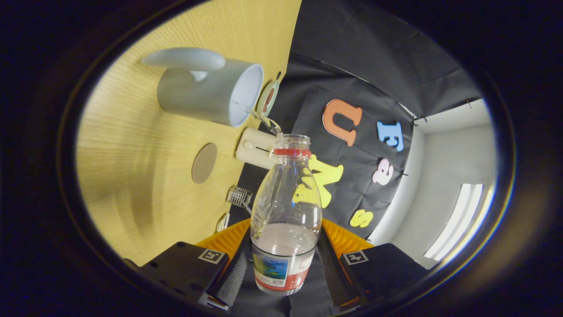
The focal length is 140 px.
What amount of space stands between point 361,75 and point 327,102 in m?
0.419

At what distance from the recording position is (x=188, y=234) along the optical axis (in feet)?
0.775

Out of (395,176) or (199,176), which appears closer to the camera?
(199,176)

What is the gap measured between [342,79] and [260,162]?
933mm

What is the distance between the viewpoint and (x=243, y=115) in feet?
0.454

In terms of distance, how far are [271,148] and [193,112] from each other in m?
0.358

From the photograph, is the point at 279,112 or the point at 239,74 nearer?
the point at 239,74

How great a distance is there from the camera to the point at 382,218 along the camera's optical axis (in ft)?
3.814

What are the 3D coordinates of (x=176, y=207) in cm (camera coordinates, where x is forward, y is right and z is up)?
(18.6, -18.9, -8.6)

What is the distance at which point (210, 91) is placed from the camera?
8.0 centimetres

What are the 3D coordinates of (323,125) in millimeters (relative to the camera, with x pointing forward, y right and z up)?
(866, 238, 283)

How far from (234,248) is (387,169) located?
133.1 cm

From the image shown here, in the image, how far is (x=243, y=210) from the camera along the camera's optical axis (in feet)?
2.798

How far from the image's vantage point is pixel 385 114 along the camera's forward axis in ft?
3.111

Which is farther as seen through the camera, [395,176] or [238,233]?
[395,176]

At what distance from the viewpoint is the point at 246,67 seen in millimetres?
81

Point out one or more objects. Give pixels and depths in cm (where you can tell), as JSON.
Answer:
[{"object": "cup", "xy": [211, 90], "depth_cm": 8.0}, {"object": "wooden table", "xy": [132, 153]}, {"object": "small plate", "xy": [268, 97]}]

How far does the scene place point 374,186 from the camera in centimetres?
103.8
